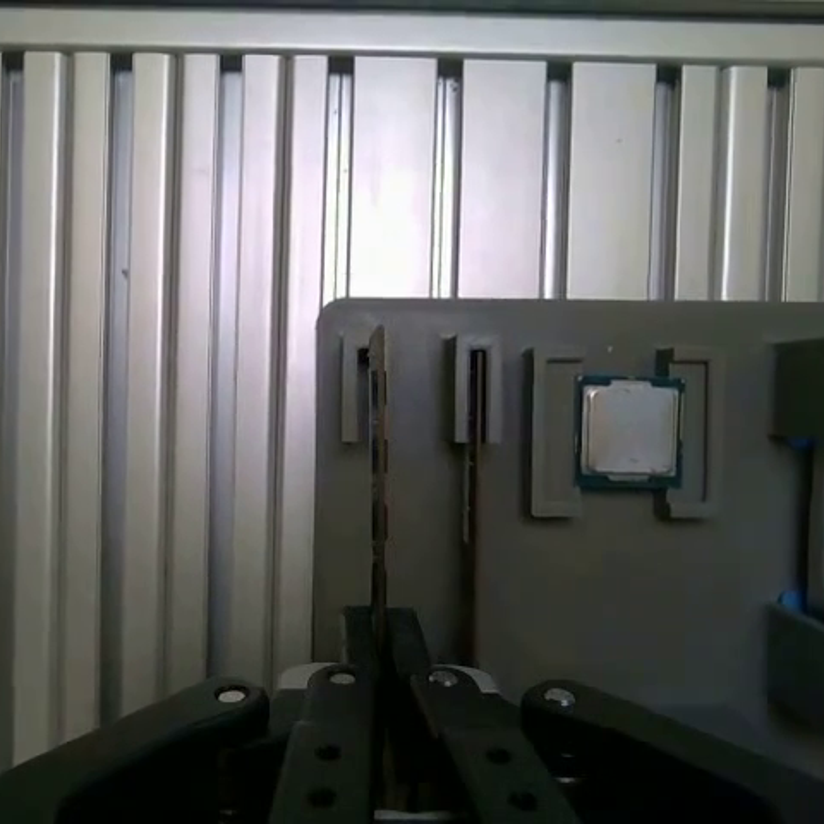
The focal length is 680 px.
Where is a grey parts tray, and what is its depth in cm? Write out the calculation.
Location: (639, 593)
Edges: (316, 544), (800, 549)
Size in pixels = sqrt((800 - 316)^2 + (549 - 544)^2) = 484 px
Physical size: about 17.0 cm
Distance = focal length * physical size / size in pixels = 680 * 17.0 / 484 = 23.9 cm
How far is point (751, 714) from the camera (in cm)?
23.8
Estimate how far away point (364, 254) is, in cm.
24.3
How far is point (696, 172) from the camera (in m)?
0.241
